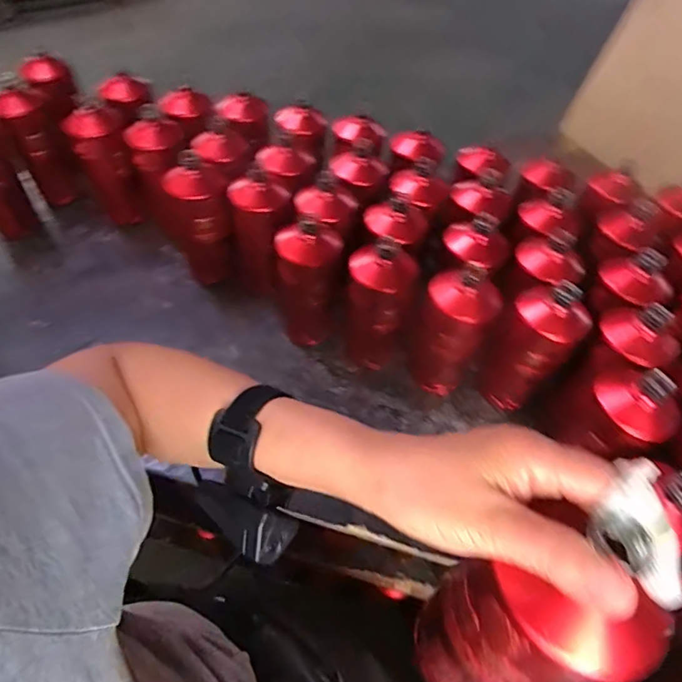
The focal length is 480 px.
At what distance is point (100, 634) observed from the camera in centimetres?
20.2

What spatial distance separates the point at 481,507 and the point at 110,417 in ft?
0.671

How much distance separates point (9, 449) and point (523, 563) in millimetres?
223

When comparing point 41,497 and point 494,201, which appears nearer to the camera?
point 41,497

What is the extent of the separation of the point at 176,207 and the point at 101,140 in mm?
193

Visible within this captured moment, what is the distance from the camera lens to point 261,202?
2.202 ft

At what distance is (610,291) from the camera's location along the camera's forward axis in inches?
24.17

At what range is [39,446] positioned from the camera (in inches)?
8.62

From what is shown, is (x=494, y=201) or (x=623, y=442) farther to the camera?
(x=494, y=201)

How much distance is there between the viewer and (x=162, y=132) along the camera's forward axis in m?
0.738

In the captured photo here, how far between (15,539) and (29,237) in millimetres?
798

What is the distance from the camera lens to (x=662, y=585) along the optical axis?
205mm

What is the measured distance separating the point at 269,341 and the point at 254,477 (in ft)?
1.618

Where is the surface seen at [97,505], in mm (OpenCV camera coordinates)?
(-116, 79, 231)

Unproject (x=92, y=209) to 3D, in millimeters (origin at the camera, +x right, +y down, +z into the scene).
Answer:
(-446, -235, 863)

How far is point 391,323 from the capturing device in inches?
25.10

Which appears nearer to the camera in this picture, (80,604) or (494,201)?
(80,604)

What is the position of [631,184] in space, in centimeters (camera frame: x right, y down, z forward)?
(44.2, -23.9, 73.4)

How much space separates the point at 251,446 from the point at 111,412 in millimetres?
83

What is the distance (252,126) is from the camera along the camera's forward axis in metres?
0.782

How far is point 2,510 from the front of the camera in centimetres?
18.2

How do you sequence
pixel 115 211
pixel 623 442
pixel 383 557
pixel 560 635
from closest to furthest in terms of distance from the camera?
pixel 560 635, pixel 623 442, pixel 383 557, pixel 115 211

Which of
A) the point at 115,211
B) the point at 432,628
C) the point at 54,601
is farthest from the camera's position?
the point at 115,211
